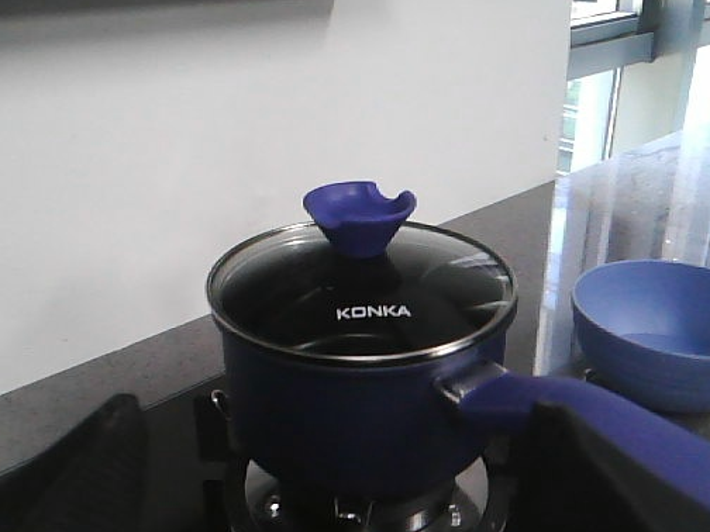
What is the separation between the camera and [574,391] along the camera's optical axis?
28.5cm

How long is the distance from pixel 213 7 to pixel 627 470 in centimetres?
52.1

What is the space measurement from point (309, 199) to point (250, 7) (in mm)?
268

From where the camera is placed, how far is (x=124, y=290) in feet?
1.865

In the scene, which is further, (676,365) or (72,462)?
(676,365)

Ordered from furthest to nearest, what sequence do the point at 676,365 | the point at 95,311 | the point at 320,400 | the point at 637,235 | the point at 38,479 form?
the point at 637,235 → the point at 95,311 → the point at 676,365 → the point at 320,400 → the point at 38,479

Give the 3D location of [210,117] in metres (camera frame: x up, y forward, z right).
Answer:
(0.122, 0.566, -0.119)

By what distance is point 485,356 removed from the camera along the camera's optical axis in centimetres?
33.2

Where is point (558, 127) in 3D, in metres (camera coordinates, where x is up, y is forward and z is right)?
(0.182, 0.916, 0.266)

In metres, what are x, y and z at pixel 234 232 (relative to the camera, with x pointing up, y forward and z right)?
(0.030, 0.622, -0.109)

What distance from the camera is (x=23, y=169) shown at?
1.579ft

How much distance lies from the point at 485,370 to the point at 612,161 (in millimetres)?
780

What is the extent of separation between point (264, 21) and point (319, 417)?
0.370m

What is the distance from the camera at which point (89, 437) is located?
99 mm

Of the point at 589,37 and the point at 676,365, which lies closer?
the point at 676,365

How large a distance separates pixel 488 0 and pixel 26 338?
1.843 ft

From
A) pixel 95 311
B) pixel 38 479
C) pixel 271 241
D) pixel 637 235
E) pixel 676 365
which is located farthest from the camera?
pixel 637 235

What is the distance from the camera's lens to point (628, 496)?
8.6 centimetres

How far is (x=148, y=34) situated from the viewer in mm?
510

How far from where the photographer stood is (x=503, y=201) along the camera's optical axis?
877 mm

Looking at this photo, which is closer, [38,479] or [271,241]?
[38,479]

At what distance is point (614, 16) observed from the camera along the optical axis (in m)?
1.520

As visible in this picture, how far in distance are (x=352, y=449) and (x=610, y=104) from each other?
5.132 ft
